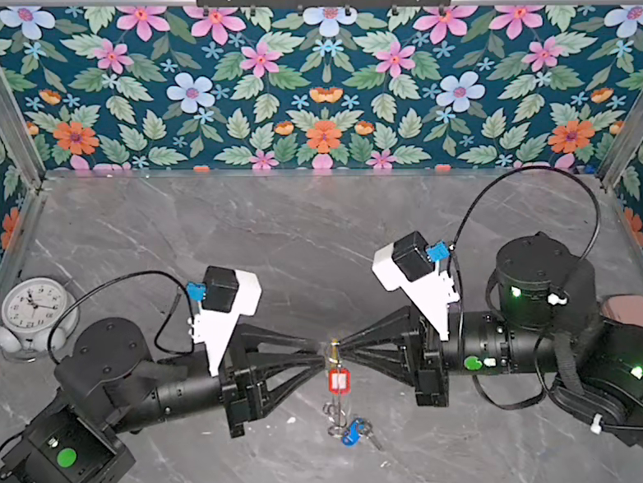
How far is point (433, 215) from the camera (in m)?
1.173
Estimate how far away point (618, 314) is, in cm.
99.1
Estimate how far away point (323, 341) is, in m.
0.999
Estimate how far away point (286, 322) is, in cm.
104.0
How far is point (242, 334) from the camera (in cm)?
57.4
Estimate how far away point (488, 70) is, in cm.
109.3
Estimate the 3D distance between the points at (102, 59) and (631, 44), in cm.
92.2
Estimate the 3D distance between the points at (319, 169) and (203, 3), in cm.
44.3
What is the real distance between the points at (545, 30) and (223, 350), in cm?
82.3
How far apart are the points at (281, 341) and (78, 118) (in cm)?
76.9
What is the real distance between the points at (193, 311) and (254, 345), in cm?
8.5
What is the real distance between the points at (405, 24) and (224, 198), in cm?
46.7
